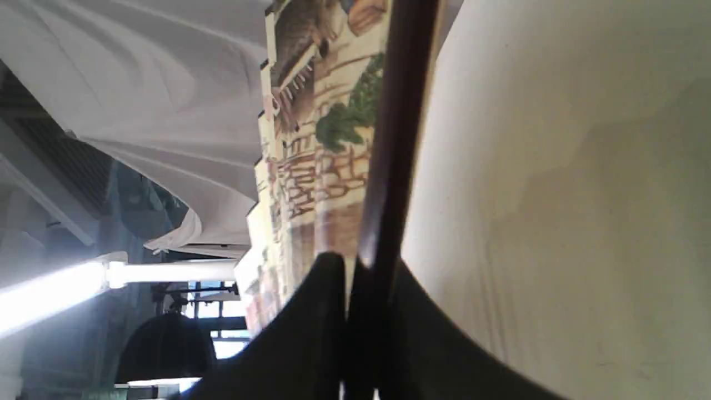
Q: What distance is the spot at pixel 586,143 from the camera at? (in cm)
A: 22.0
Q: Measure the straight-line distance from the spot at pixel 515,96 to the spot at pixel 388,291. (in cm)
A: 21.7
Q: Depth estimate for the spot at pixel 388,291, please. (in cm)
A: 9.6
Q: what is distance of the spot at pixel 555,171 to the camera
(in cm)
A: 24.2
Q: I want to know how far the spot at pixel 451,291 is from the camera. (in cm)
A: 36.1
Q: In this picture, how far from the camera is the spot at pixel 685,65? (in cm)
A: 17.1
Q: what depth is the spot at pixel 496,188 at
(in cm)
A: 30.0
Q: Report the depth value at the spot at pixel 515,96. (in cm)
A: 28.4
